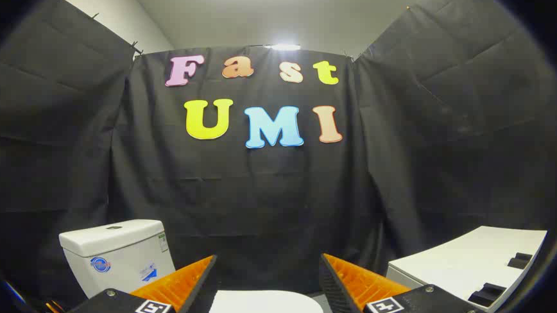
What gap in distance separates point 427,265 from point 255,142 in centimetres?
118.1

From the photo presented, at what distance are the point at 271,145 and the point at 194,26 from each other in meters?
2.880

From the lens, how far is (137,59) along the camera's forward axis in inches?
50.37

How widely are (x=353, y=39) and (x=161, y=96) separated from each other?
9.260 feet

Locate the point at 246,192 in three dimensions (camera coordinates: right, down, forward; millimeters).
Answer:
(-189, 241, 1196)

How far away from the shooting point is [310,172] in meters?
1.318

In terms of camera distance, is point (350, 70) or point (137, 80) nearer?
point (137, 80)

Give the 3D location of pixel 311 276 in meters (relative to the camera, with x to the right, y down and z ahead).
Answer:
(0.211, 0.847, 1.089)

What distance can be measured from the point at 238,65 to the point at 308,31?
181.1cm

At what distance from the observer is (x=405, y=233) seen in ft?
2.931

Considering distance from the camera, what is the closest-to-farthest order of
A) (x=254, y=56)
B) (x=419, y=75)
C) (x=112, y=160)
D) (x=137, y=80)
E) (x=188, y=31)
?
(x=419, y=75) → (x=112, y=160) → (x=137, y=80) → (x=254, y=56) → (x=188, y=31)

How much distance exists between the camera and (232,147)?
4.216 feet

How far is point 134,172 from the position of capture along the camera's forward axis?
1052 mm

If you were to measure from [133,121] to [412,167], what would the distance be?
5.519ft

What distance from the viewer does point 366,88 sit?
1438 mm

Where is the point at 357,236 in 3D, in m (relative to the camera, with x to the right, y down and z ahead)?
(0.530, 0.597, 1.228)

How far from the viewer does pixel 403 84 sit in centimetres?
103.2

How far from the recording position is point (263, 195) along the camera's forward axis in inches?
47.58

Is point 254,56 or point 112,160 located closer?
point 112,160

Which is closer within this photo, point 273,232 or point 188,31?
point 273,232

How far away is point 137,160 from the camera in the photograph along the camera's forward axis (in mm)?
1070

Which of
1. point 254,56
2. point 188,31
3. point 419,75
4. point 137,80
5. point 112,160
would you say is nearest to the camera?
point 419,75

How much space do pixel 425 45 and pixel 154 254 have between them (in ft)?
5.312
